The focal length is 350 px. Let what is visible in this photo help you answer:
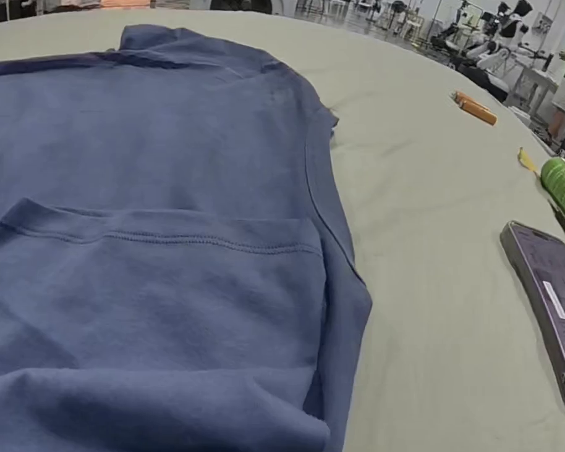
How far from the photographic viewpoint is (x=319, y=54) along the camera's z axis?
0.591 metres

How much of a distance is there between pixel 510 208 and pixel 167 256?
31.0 centimetres

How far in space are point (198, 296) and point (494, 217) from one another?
26.0 cm

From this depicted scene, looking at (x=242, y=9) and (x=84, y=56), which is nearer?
(x=84, y=56)

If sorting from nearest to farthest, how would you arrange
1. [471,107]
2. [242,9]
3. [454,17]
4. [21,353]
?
[21,353] < [471,107] < [242,9] < [454,17]

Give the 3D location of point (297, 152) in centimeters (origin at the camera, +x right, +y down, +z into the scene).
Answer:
(1.0, -5.5, 25.8)

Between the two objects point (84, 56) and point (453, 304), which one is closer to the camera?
point (453, 304)

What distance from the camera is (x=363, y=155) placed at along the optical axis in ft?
0.959

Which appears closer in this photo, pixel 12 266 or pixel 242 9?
pixel 12 266

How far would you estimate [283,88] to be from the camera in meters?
0.357

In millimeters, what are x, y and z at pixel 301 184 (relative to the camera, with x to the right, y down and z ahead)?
(12, -27, 228)

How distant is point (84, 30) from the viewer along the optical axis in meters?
0.583

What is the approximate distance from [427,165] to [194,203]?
0.715 feet

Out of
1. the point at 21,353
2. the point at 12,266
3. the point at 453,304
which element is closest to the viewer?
the point at 21,353

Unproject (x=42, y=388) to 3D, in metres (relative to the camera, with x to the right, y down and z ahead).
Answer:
(-0.069, 0.042, 0.077)

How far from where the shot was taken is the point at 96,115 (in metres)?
0.278

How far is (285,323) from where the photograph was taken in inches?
5.98

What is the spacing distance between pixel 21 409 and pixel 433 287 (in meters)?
0.206

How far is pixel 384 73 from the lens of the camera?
0.591 metres

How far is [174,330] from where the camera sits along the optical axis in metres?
0.141

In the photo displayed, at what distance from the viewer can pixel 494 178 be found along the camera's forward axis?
1.128 feet

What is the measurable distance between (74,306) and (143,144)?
0.478 feet

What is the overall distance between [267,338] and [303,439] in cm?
7.0
